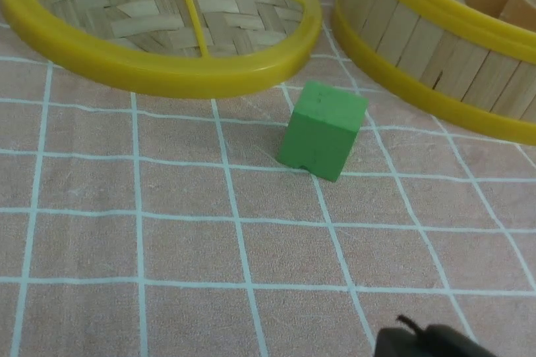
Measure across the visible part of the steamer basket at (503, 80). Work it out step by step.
True size ≈ 6.5 cm
Edge pixels: (443, 118), (492, 17)
Size in pixels = √((492 - 443)² + (118 - 17)²) = 112 px
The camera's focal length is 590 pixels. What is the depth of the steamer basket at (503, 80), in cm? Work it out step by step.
Distance = focal length × true size / size in pixels = 590 × 6.5 / 112 = 34.2 cm
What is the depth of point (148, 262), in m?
0.258
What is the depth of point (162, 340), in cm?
23.2
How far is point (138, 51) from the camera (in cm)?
34.0
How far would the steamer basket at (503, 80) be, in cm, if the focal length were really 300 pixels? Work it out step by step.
Distance = focal length × true size / size in pixels = 300 × 6.5 / 112 = 17.4 cm
